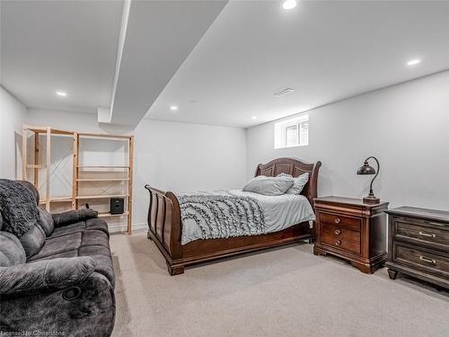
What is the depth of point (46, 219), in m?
2.523
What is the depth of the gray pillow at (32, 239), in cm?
193.6
